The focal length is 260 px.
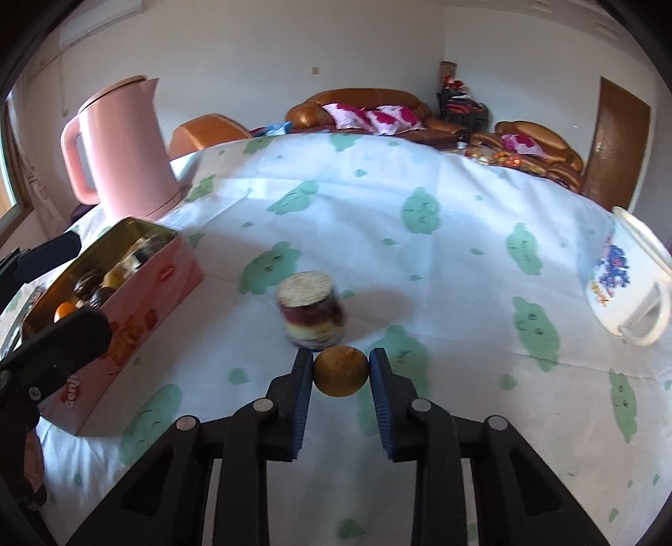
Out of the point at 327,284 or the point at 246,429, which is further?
the point at 327,284

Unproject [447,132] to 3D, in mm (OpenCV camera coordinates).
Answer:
(1313, -1897, 2489)

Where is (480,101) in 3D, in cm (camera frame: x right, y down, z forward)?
(217.5, -288.1, 272.3)

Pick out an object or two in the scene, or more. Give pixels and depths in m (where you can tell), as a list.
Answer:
- small round orange-brown fruit (341, 371): 0.110 m
- pink tin box (139, 294): 0.145 m
- small layered jar (311, 313): 0.136 m
- white printed mug (626, 286)

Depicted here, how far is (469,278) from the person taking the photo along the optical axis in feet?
0.630

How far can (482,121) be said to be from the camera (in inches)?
108.67

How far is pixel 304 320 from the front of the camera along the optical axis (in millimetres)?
138

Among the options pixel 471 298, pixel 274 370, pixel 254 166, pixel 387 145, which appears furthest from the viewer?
pixel 254 166

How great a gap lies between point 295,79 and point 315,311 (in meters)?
2.860

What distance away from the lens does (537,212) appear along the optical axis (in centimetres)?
21.6

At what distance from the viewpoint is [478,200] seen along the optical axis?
24.0 centimetres

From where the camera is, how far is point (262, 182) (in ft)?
1.022

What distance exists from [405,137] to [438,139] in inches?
19.23

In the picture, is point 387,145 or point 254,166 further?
point 254,166

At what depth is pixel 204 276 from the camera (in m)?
0.204

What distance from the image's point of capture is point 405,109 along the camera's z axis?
2.377 m

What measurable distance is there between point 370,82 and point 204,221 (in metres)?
3.312

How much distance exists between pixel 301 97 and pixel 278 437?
293.8 cm
